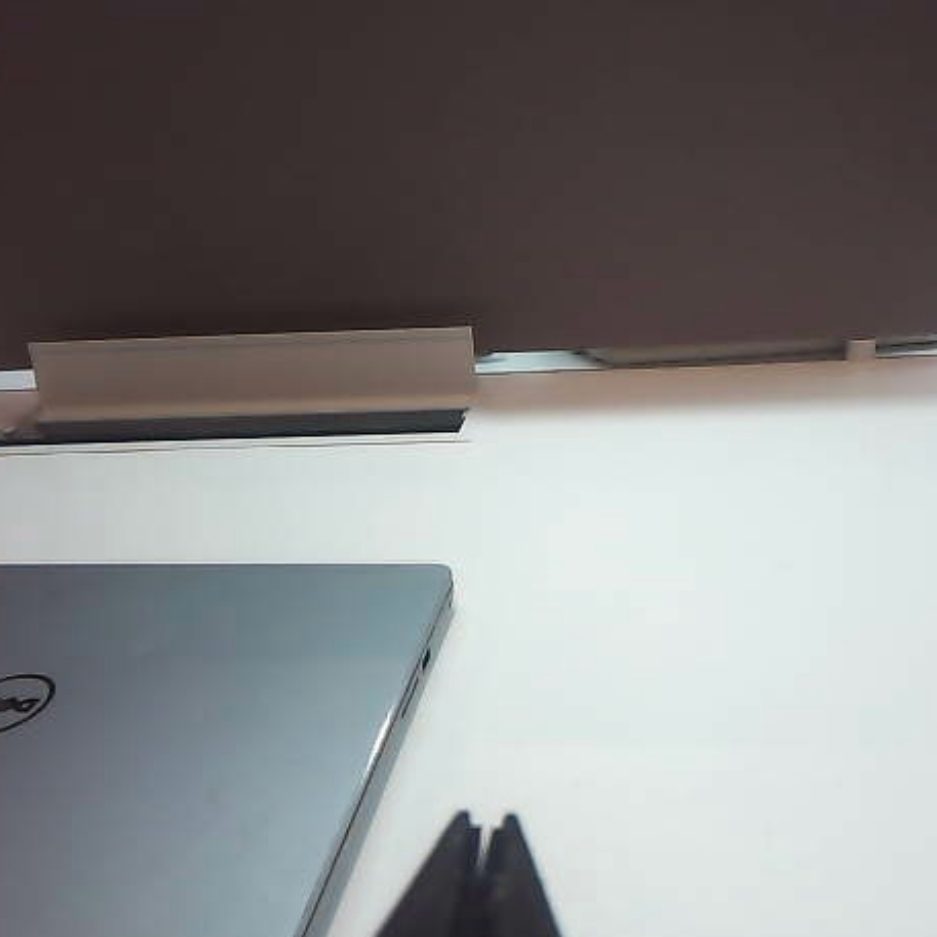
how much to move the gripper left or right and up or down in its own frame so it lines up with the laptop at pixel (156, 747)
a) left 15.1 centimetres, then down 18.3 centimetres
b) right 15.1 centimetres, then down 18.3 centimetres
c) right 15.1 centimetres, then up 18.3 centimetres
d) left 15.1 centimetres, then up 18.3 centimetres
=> a
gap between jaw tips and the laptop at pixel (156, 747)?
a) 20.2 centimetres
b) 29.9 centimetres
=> b
